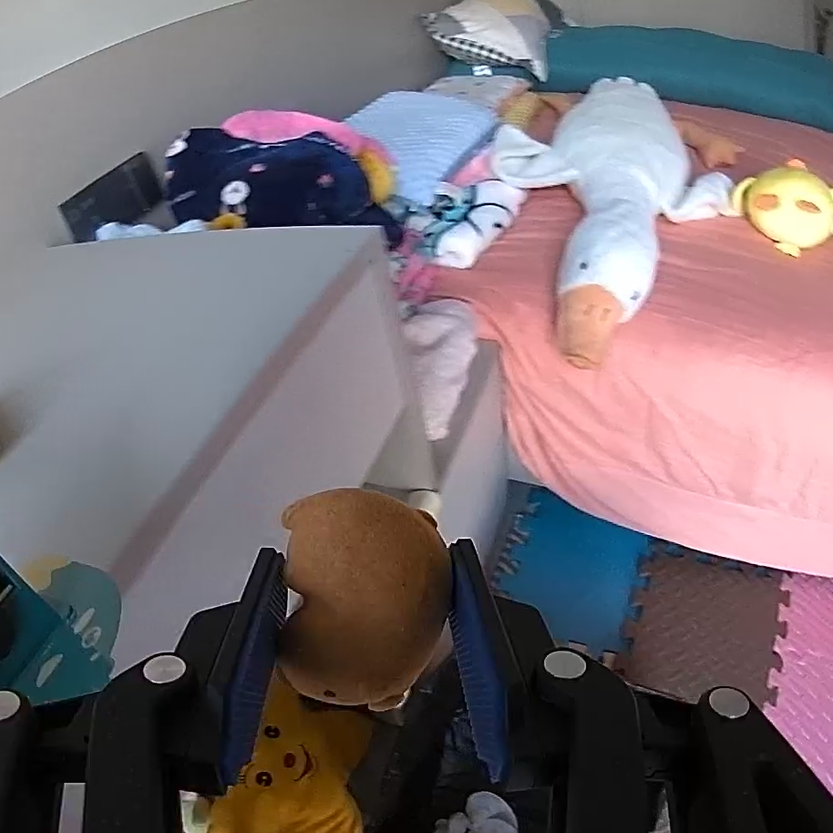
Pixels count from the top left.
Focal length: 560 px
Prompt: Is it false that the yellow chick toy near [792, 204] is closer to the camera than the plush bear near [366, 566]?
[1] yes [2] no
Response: 1

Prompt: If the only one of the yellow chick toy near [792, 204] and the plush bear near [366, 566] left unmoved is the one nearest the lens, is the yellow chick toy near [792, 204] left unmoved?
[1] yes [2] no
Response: 2

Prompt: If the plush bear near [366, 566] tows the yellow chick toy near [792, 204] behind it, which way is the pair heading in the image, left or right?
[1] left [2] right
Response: 1

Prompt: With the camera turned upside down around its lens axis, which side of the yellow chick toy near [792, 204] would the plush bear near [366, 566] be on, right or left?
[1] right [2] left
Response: 1

